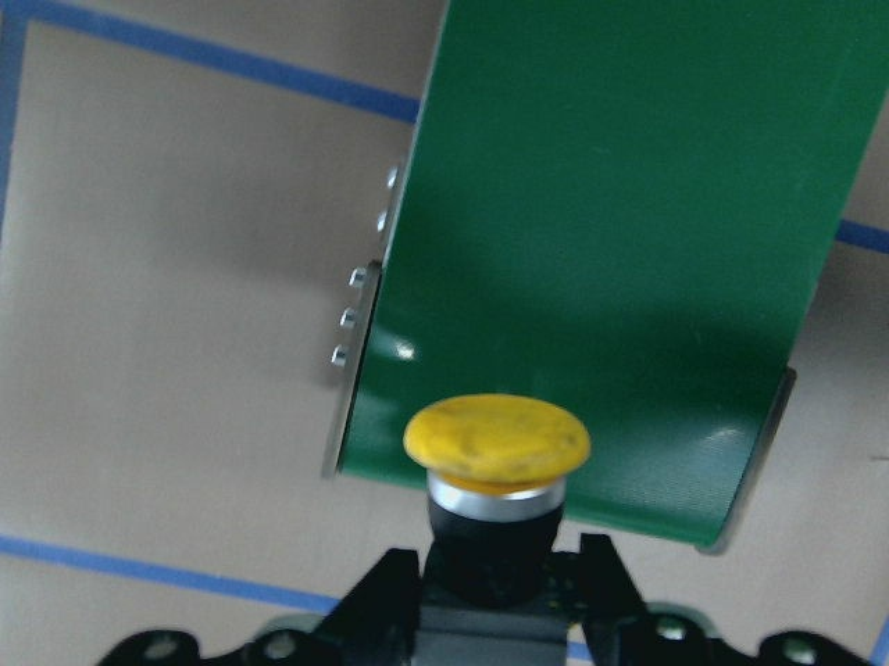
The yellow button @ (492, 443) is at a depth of 5.5 in.
